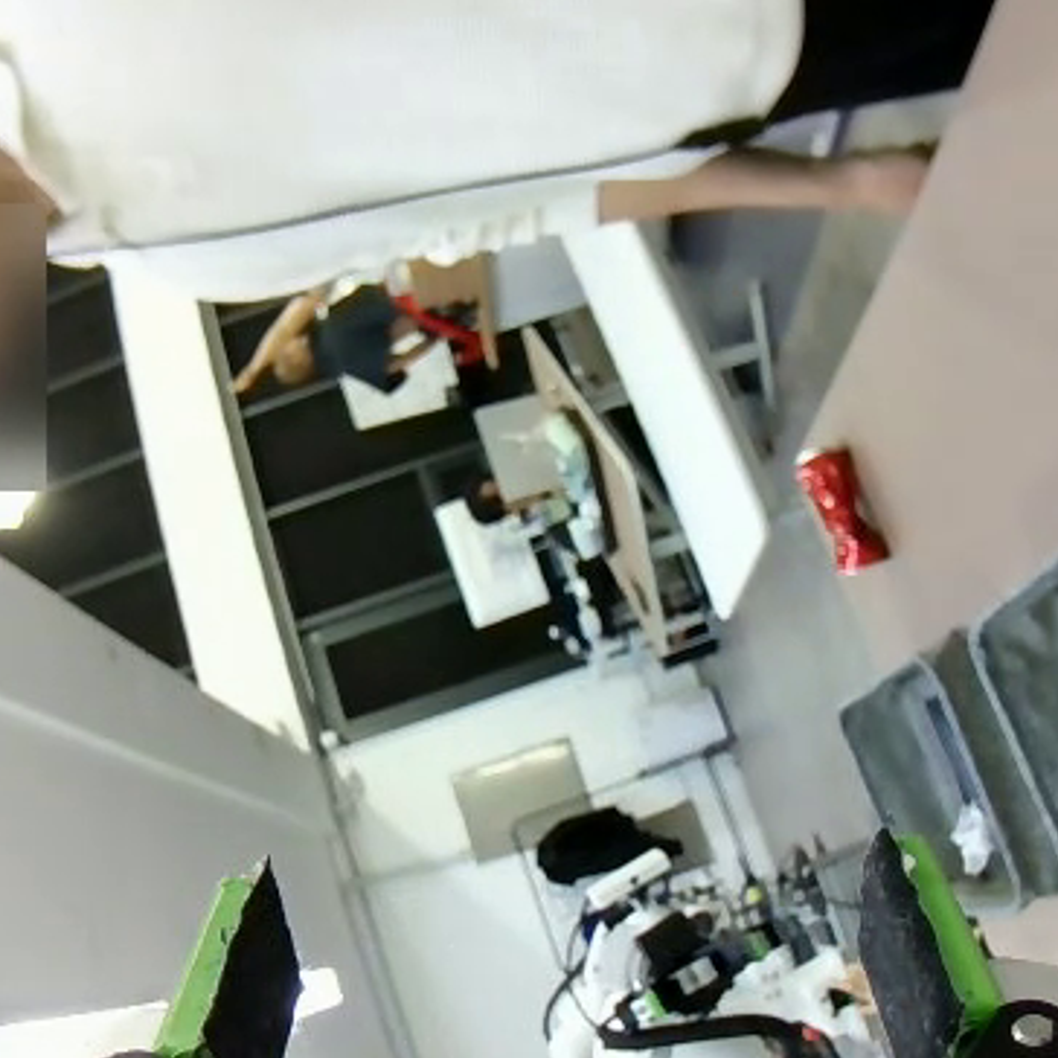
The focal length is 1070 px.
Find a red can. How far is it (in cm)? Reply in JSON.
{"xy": [826, 472], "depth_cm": 99.3}
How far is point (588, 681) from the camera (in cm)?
569.4
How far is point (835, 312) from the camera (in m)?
3.063
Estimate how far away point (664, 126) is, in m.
0.676
